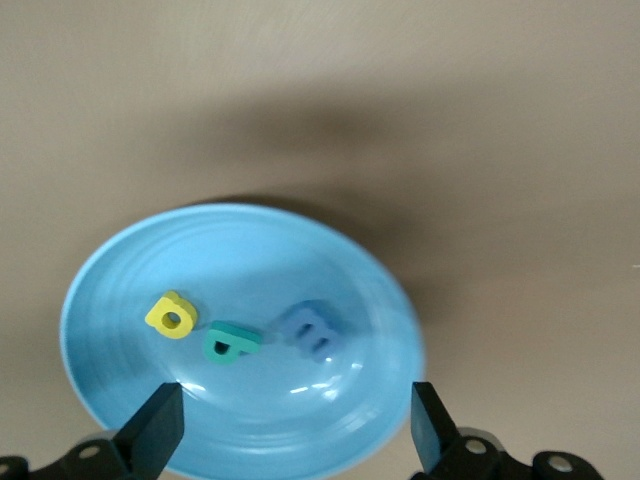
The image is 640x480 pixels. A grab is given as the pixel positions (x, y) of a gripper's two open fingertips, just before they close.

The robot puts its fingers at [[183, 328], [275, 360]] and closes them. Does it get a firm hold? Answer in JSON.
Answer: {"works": false, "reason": "blocked"}

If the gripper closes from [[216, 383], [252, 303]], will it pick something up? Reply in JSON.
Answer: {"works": true}

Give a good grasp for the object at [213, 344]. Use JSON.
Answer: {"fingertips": [[220, 372], [242, 314]]}

